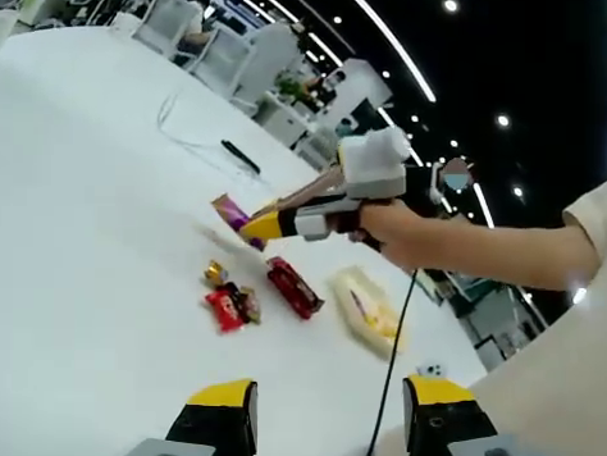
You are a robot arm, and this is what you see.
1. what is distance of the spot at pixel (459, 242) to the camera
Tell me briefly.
10.3 inches or so.
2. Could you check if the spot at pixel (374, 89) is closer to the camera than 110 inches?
No.
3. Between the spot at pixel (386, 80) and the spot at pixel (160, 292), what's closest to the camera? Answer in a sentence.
The spot at pixel (160, 292) is nearer the lens.
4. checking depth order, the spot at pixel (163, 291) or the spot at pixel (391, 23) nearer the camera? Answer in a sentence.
The spot at pixel (163, 291) is nearer the lens.
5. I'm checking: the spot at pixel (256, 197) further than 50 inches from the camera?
No.
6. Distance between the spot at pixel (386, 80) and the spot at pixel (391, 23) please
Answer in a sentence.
That's roughly 82.5 inches.
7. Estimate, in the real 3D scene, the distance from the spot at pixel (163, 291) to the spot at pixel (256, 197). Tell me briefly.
About 13.1 inches.
